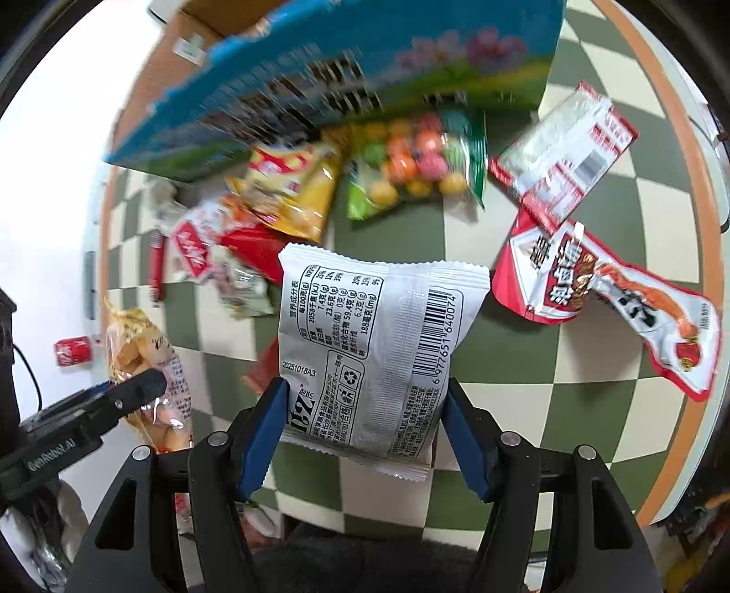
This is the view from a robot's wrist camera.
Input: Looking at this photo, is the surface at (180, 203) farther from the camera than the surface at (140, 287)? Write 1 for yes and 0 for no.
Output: 0
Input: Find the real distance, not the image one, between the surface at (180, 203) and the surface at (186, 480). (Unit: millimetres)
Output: 276 mm.
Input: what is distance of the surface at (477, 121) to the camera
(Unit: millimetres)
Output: 138 mm.
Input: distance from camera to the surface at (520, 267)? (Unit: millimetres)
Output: 139 mm.
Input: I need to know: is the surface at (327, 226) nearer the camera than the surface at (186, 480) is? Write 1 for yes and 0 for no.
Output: 0
